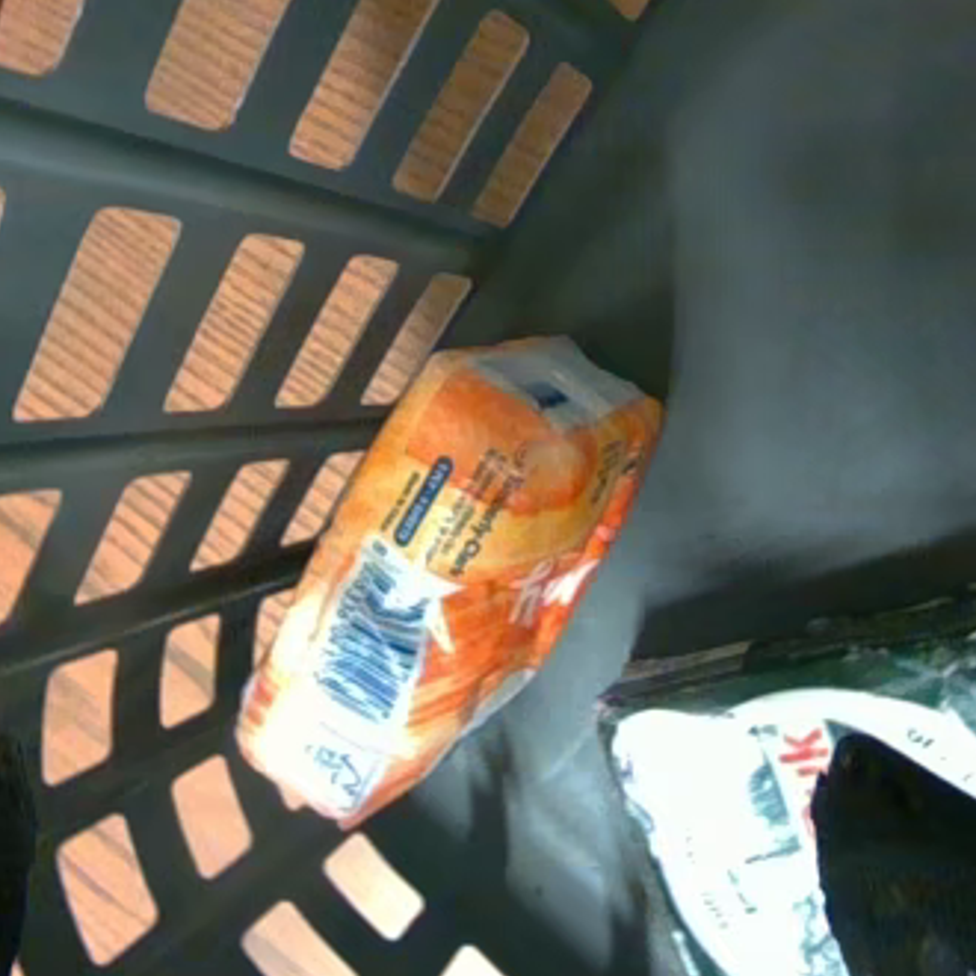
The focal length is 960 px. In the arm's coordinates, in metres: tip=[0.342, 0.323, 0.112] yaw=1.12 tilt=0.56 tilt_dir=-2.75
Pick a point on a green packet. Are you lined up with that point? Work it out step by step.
Green packet: at (726, 717)
Where the gripper would land: (618, 594)
Error right in the picture: about 0.022 m
Error up in the picture: about -0.011 m
Picture right, in the arm's axes = (cos(yaw), sin(yaw)) = (cos(1.12), sin(1.12)) = (0.436, 0.900)
Picture up, in the arm's axes = (-sin(yaw), cos(yaw)) = (-0.900, 0.436)
Move = error right * picture right + error up * picture up = 0.022 * (0.436, 0.900) + (-0.011) * (-0.900, 0.436) = (0.019, 0.015) m
Target = tip + move = (0.342, 0.323) + (0.019, 0.015) = (0.361, 0.338) m
Length of the move = sqrt(0.019^2 + 0.015^2) = 0.024 m
Lined up (within 0.02 m)? 0.024 >= 0.02, so no
